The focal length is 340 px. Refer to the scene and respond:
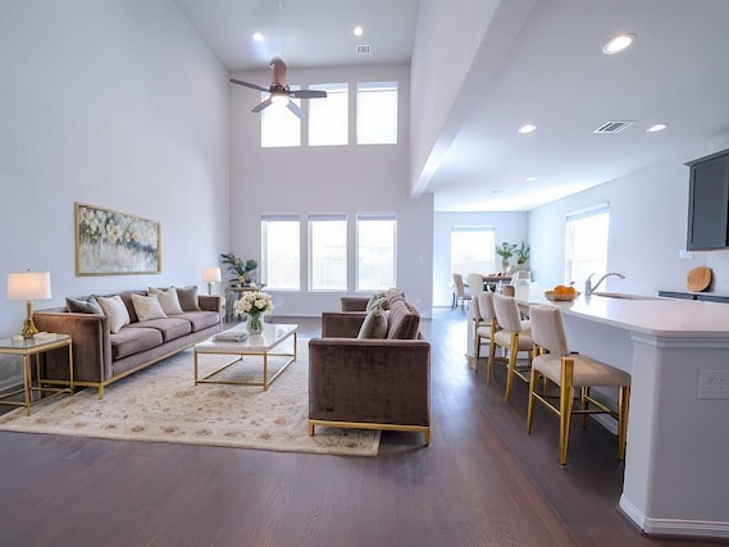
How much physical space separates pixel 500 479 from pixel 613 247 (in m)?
6.00

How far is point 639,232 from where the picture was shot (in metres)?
5.63

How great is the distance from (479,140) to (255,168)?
15.8 ft

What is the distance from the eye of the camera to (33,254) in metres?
3.22

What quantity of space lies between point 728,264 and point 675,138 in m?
1.64

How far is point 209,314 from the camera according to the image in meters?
4.78

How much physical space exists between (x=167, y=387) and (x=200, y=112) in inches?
198

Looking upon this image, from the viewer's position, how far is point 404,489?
183 cm

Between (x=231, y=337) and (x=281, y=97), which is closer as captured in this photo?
(x=231, y=337)

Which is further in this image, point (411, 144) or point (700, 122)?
point (411, 144)

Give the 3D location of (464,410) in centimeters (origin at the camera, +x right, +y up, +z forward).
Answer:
(81, -112, 280)

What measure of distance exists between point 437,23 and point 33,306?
16.5 feet

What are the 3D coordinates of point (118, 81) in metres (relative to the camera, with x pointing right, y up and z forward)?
(-3.10, 2.42, 4.21)

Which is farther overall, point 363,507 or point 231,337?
point 231,337

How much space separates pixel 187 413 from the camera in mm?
2647

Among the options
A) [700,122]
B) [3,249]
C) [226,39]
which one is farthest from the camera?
[226,39]

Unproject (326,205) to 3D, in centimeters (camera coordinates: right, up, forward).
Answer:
(-80, 141, 703)

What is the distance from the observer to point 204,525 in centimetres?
156

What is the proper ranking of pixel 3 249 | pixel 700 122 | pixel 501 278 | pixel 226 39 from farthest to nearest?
1. pixel 501 278
2. pixel 226 39
3. pixel 700 122
4. pixel 3 249

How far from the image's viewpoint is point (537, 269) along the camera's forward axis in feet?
29.7

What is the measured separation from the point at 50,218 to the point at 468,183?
5.91 meters

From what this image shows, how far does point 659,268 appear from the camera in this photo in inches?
206

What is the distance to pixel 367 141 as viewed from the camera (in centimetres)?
698
